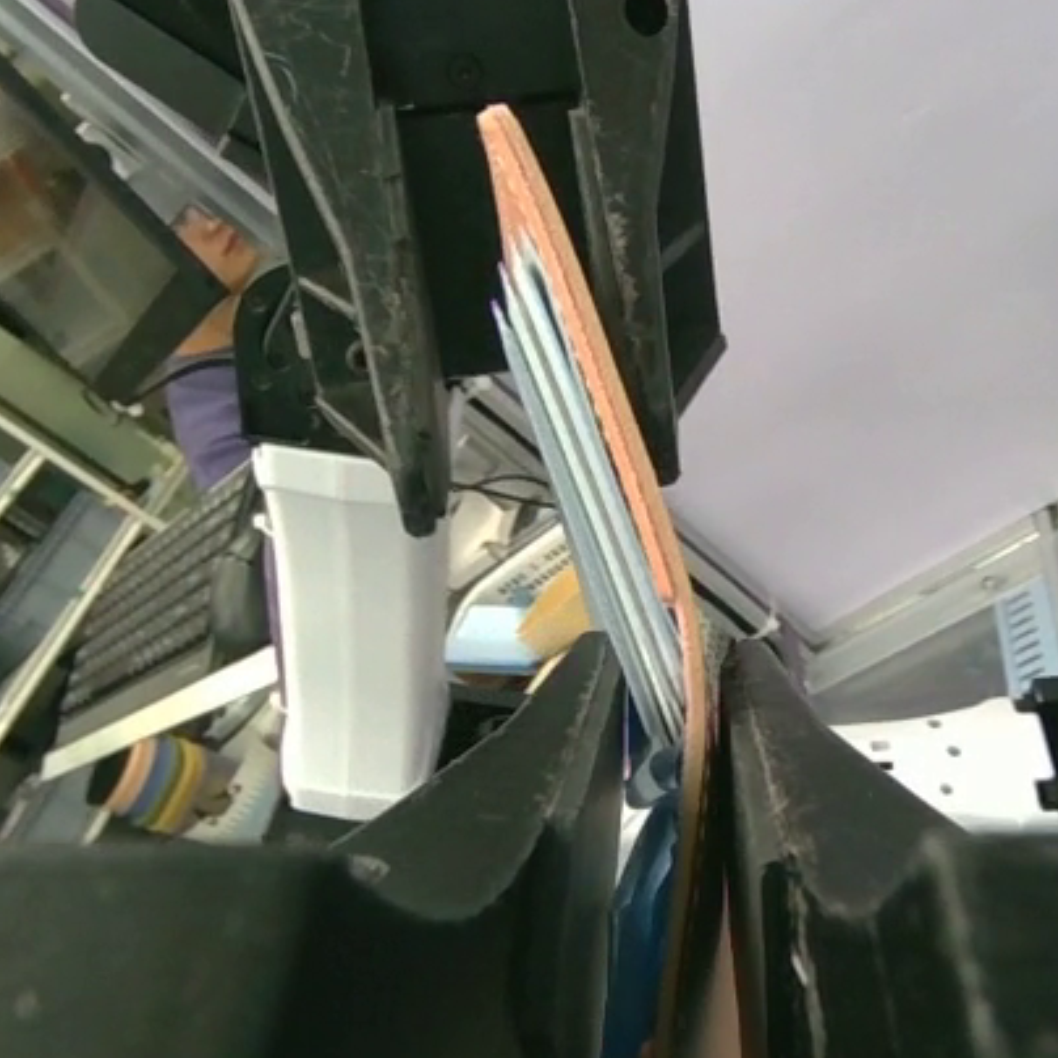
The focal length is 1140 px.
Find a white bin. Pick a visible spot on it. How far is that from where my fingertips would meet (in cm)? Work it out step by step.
Where the fingertips would meet: pixel (667, 659), depth ≈ 14.9 cm
White bin: pixel (360, 574), depth ≈ 36.9 cm
Forward = object depth - fingertip depth = 36.9 - 14.9 = 22.0 cm
Right of the fingertips ≈ -10.5 cm
Down from the fingertips ≈ -0.1 cm
Distance = √(forward² + right² + down²) = √(22.0² + (-10.5)² + (-0.1)²) = 24.4 cm
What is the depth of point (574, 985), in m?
0.086
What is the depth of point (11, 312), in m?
0.718
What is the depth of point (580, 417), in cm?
12.5
